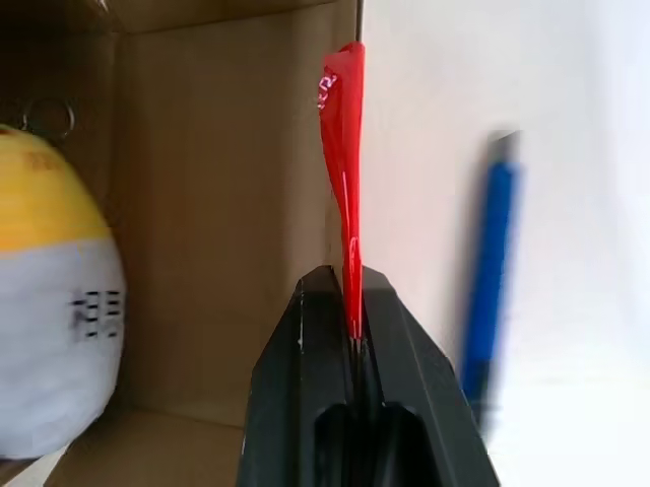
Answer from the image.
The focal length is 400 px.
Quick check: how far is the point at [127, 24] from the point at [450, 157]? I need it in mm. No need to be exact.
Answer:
148
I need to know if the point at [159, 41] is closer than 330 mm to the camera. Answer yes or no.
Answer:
Yes
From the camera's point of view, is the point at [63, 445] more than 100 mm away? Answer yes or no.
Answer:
Yes
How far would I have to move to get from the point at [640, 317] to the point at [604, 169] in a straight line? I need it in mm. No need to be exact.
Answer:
65
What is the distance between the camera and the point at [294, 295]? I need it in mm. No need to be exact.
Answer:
75
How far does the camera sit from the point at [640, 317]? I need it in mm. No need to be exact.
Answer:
169
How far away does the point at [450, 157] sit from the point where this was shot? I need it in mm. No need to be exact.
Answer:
164
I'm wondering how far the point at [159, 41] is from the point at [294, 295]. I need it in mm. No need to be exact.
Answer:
149
